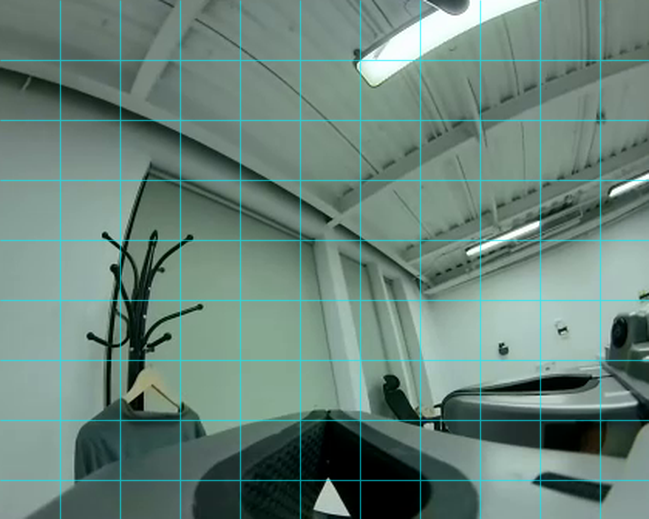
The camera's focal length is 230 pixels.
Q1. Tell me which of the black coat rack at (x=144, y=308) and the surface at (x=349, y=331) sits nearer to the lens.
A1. The nearer one is the black coat rack at (x=144, y=308).

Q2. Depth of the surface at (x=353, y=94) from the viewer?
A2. The camera is 1.50 meters from the surface at (x=353, y=94).

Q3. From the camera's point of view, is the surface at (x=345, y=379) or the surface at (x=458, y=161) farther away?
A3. The surface at (x=458, y=161) lies farther out.

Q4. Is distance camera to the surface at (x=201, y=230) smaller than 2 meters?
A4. yes

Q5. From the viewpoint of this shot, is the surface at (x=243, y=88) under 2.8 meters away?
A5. yes

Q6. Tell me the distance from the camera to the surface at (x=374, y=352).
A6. That's 2.32 meters.

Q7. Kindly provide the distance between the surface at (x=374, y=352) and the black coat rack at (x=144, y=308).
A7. I get 2.22 meters.

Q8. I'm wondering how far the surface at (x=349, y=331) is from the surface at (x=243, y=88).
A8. 1.98 meters or so.

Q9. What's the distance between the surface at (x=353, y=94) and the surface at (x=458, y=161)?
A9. That's roughly 1.27 meters.

